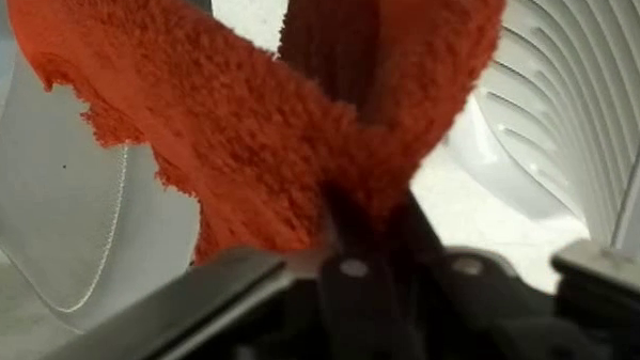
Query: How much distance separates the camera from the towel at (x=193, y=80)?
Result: 174 mm or so.
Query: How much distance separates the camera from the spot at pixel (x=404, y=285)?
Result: 141 mm or so.
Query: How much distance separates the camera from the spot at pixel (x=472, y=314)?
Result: 115 mm or so.
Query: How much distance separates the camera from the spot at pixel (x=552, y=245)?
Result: 1648 mm or so.
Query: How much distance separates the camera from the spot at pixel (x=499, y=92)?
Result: 702 mm or so.
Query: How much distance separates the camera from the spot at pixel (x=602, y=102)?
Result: 516 mm or so.
